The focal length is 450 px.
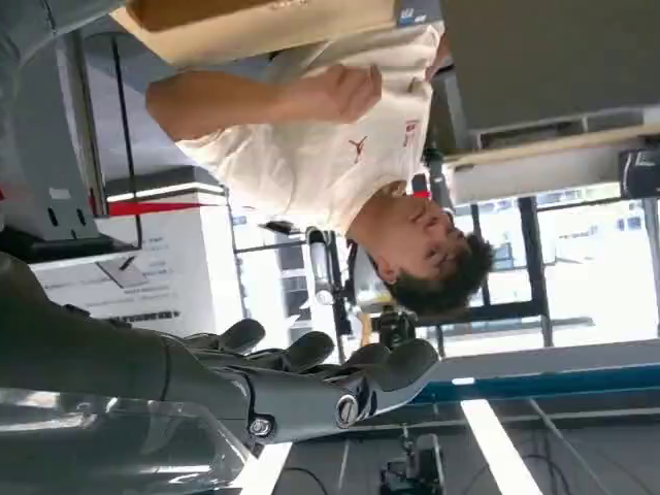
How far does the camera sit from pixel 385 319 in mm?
2095

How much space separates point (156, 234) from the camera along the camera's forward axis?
528.7cm

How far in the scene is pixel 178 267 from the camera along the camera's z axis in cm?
530.5

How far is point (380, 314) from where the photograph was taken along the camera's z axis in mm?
2071

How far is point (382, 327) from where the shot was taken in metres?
2.12

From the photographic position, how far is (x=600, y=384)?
3779mm
